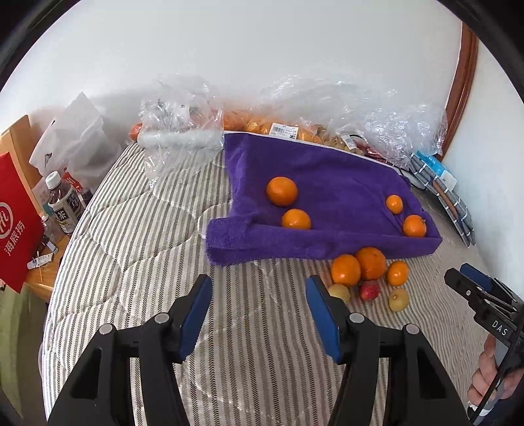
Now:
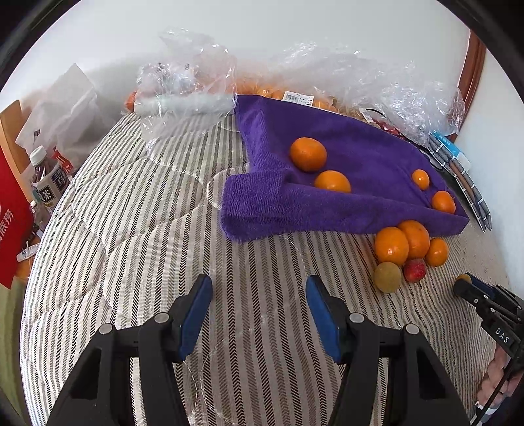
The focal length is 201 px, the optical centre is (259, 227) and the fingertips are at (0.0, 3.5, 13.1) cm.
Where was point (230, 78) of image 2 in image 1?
[219, 121]
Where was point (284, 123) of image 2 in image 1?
[265, 161]
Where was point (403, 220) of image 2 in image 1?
[363, 246]
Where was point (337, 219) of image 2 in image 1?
[299, 249]
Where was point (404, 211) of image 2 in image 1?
[360, 241]
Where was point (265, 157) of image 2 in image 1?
[240, 200]
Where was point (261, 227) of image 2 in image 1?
[237, 255]
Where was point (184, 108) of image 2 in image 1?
[181, 147]
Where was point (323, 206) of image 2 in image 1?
[285, 240]
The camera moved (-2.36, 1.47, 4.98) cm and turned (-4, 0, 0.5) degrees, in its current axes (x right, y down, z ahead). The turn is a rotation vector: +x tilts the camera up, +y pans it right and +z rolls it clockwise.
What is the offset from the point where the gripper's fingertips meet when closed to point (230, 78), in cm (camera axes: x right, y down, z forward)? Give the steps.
In image 1: (219, 121)
Lens distortion: too large to triangulate
Depth ≈ 19.8 cm
Right of the camera ≈ -3.6 cm
Down from the camera ≈ -18.4 cm
From the fingertips = (right, down, depth) − fingertips = (-3.6, -18.4, 19.8) − (0.0, 3.5, 13.1) = (-3.6, -21.9, 6.7) cm
If I closed now, would that point be between the fingertips? no
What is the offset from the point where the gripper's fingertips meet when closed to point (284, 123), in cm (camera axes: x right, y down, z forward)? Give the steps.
In image 1: (265, 161)
Lens distortion: too large to triangulate
Depth ≈ 24.1 cm
Right of the camera ≈ 3.4 cm
Down from the camera ≈ -13.7 cm
From the fingertips = (right, down, depth) − fingertips = (3.4, -13.7, 24.1) − (0.0, 3.5, 13.1) = (3.4, -17.2, 11.0) cm
If I closed now, would that point be between the fingertips? no
